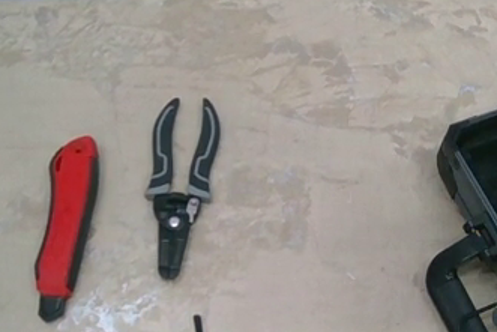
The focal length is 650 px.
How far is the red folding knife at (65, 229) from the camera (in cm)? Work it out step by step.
Actual size ~ 15.9 cm
Endpoints: (52, 320), (79, 137)
Apparent size = sqrt((79 - 52)**2 + (320 - 137)**2) = 185 px
Depth = focal length * actual size / apparent size = 650 * 15.9 / 185 = 55.9 cm
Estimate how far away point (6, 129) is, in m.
0.583
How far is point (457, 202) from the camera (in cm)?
55.6
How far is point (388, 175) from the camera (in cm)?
57.9
